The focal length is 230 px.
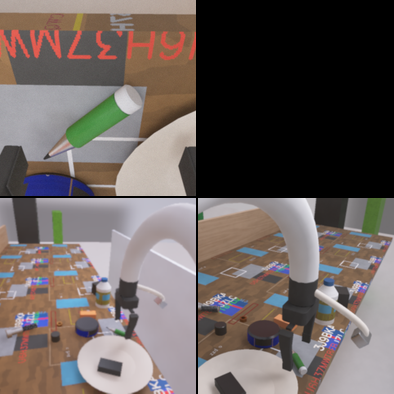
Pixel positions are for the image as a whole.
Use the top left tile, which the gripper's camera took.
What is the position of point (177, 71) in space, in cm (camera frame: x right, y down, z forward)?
(4.8, -1.6, 14.1)

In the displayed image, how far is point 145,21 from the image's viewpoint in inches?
5.42

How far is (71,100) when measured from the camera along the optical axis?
159 mm

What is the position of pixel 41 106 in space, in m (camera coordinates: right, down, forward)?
(-0.040, 0.006, 0.164)

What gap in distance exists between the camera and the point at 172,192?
22.6cm

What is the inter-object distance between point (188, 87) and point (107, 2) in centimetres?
66.8

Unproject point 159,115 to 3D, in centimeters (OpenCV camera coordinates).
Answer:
(4.4, 1.3, 16.6)

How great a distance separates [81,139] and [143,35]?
0.08 meters

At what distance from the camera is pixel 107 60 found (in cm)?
13.8

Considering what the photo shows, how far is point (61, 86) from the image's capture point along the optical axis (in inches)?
5.97

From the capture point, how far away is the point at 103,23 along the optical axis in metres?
0.14

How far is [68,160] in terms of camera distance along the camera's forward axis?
205 millimetres

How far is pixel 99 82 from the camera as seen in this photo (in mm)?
148

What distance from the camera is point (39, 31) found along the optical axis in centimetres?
12.9
